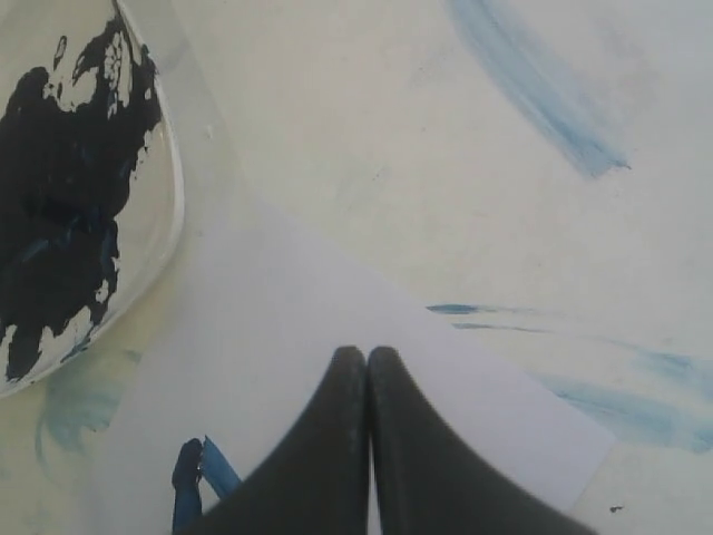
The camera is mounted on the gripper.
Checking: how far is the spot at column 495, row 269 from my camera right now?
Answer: 20.5 centimetres
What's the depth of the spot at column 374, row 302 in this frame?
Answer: 22.7 centimetres
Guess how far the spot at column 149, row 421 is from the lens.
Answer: 28.1 centimetres
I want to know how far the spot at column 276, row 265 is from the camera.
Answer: 25.2 centimetres
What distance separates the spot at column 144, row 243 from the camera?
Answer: 28.4 centimetres
